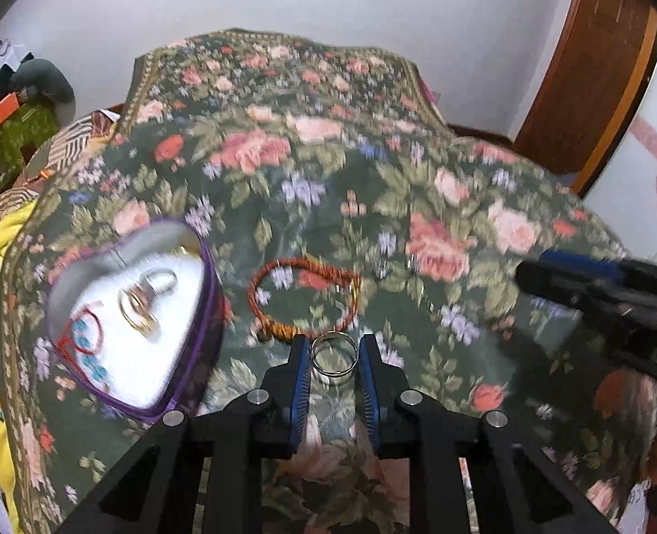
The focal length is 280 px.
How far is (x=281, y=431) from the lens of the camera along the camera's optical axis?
68 mm

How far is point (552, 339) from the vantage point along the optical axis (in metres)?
0.129

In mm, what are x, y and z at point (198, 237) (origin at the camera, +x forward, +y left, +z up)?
(131, 66, 15)

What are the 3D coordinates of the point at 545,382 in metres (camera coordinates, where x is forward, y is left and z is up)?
(0.119, -0.128, -0.068)

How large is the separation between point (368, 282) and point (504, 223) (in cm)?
12.5

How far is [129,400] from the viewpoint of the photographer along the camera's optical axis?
0.077m

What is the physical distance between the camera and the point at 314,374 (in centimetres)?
13.0

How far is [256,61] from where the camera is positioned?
52.4 centimetres

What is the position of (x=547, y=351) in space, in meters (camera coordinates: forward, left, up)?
(0.127, -0.133, -0.050)

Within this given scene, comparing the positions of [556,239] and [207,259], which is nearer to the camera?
[207,259]

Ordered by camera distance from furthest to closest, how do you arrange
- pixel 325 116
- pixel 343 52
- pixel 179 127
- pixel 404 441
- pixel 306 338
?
pixel 343 52, pixel 325 116, pixel 179 127, pixel 306 338, pixel 404 441

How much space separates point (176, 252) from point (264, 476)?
121 mm

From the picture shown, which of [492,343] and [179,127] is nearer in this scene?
[492,343]

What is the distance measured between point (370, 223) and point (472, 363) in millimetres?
115

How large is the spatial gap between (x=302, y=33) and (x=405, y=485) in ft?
5.224

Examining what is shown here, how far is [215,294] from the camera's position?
0.129 m

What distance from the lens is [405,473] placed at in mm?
99

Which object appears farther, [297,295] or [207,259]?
[297,295]

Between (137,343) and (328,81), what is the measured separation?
2.018 ft

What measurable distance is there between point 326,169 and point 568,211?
0.219 metres

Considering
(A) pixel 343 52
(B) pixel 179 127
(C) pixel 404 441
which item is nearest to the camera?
(C) pixel 404 441

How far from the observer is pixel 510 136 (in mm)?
1790

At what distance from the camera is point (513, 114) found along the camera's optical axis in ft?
5.374
